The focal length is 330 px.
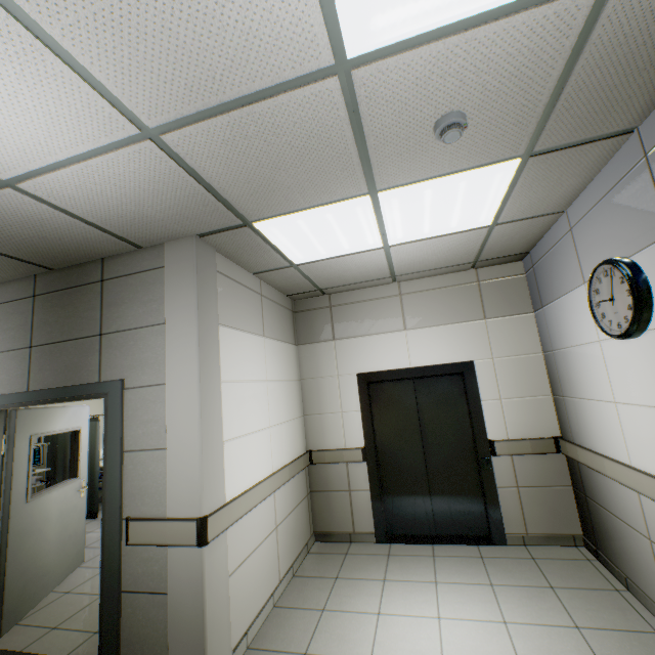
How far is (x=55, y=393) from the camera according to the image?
9.26 ft

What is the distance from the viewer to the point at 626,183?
2127 millimetres

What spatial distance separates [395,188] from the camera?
2354 millimetres

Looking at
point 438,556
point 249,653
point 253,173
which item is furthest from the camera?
point 438,556

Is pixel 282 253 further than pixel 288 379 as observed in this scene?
No

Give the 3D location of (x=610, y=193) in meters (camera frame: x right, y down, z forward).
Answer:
(1.99, -0.94, 2.30)

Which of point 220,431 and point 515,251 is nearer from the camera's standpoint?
point 220,431

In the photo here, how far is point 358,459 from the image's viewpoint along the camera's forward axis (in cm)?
427

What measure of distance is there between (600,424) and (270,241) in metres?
3.33

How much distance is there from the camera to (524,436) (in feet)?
12.7

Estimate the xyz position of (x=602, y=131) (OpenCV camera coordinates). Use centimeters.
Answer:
(165, -117, 196)

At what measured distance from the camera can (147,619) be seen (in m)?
2.32

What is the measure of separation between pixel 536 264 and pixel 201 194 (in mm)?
3581

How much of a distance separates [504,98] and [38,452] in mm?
7729

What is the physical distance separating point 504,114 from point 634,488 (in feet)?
9.16

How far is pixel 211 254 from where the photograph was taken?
2887 millimetres

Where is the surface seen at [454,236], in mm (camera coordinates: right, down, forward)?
(1261, -896, 3240)

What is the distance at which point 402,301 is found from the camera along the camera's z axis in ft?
14.7

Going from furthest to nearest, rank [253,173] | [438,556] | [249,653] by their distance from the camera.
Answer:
[438,556]
[249,653]
[253,173]

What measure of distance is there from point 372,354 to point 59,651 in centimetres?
410

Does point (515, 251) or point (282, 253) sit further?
point (515, 251)

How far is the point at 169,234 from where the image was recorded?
2.65 metres

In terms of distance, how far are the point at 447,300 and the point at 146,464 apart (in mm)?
3761
